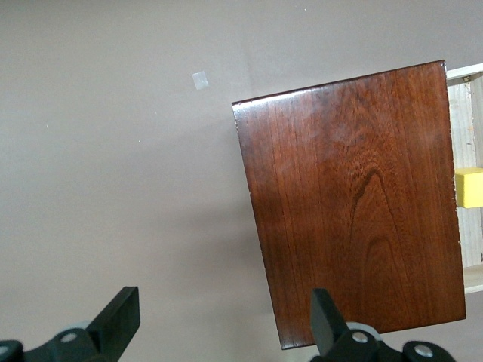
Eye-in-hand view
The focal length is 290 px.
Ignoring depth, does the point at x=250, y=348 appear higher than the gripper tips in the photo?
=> no
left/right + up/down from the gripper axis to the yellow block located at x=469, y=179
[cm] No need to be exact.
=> right 33 cm, up 5 cm
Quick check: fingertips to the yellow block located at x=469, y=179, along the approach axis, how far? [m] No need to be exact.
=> 0.25 m
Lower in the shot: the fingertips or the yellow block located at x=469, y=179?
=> the fingertips
